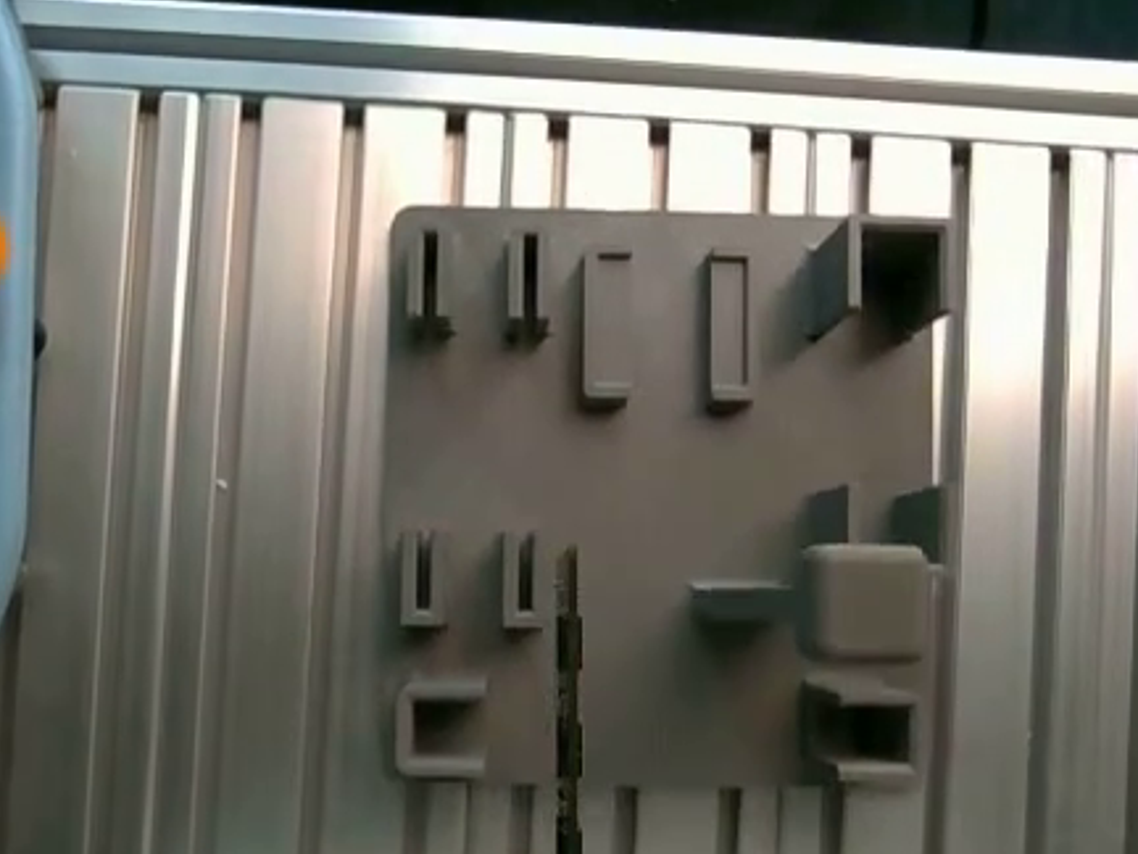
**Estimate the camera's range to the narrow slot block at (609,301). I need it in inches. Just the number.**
15

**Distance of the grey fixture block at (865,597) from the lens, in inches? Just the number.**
10

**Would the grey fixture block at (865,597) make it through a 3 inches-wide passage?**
Yes

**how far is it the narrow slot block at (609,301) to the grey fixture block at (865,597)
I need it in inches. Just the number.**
7

